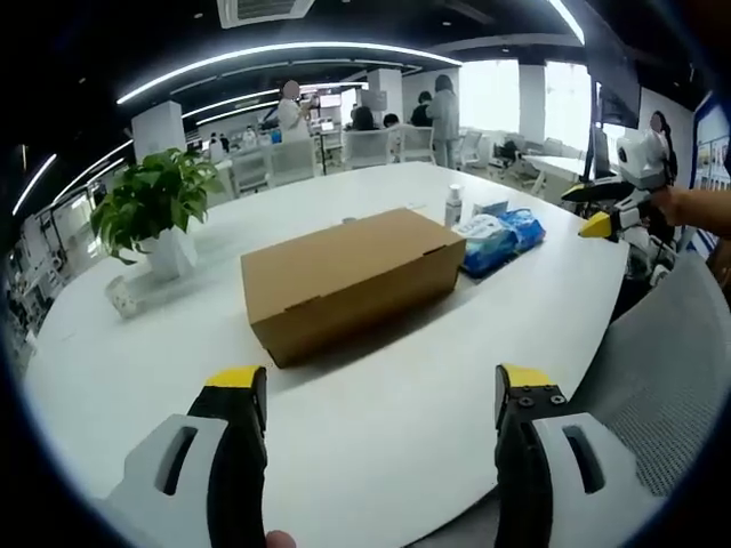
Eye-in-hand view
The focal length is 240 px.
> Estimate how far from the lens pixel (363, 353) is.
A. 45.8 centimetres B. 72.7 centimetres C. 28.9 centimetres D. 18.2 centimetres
C.
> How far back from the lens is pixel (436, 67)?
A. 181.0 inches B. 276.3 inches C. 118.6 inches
A.
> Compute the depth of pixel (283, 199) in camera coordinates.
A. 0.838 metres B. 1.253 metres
A.
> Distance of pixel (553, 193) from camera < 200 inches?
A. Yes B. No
A.
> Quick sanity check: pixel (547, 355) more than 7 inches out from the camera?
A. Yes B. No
A.
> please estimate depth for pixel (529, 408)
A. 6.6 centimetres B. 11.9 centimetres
A.
